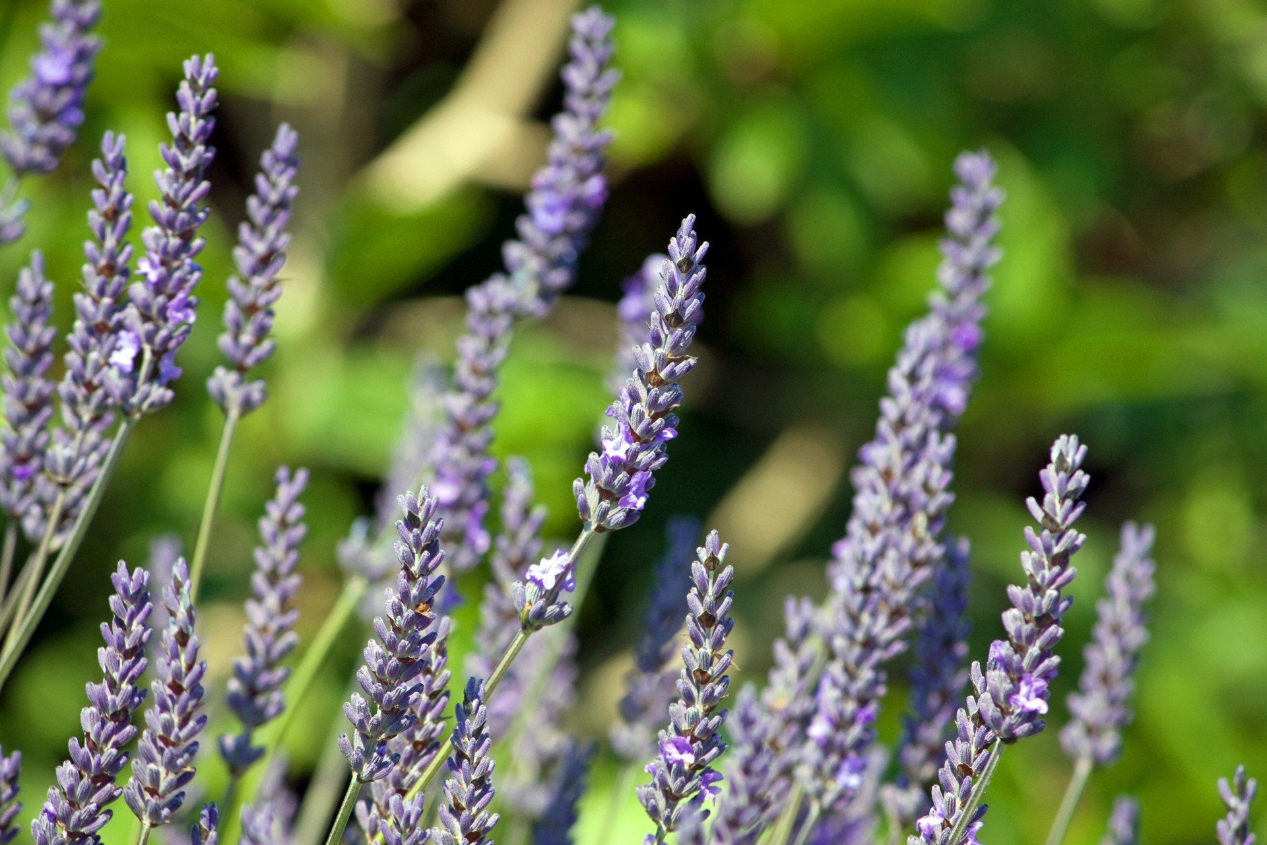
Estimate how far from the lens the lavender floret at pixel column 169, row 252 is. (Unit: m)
The range from the camera to the lavender floret at pixel column 169, row 252 is 0.31 meters.
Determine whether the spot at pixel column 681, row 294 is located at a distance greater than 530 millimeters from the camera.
No
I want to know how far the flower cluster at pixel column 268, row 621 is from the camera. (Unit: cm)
From where the picture was taken, the flower cluster at pixel column 268, row 621 is about 34 centimeters away.
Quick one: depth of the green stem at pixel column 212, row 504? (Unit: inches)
The green stem at pixel column 212, row 504 is at a depth of 13 inches.
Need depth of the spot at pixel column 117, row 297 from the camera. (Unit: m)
The distance from the camera to the spot at pixel column 117, row 297 is 0.32 meters.
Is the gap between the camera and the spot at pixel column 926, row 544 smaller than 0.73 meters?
Yes
